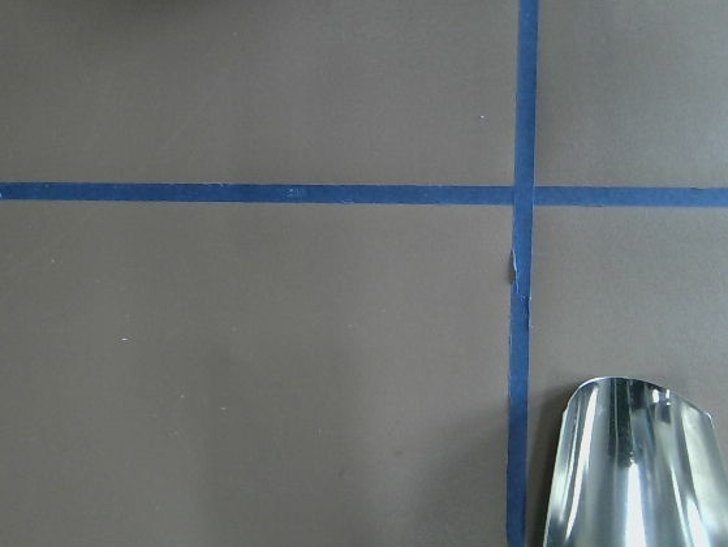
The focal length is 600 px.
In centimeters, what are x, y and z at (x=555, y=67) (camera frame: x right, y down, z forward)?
(10.1, -10.9, 32.0)

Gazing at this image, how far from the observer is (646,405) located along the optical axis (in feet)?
1.032

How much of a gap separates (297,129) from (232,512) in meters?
0.213

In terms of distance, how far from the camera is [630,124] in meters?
0.319

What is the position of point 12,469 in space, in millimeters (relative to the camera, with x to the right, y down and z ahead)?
(-199, 111, 334)

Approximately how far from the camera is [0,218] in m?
0.331

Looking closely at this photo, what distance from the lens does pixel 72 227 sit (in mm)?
330

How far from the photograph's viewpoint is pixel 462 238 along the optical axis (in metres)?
0.323

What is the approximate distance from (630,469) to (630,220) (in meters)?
0.128

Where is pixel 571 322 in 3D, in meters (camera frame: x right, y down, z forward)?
(0.109, 0.026, 0.322)

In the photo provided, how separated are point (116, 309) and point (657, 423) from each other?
0.962 ft

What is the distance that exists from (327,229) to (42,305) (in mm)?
166

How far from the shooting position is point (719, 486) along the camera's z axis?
0.309 metres

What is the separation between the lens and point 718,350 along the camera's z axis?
32.0cm

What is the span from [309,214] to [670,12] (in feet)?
0.709

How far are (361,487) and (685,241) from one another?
215 mm

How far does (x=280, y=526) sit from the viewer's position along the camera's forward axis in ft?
1.082

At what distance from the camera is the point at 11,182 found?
1.085 ft
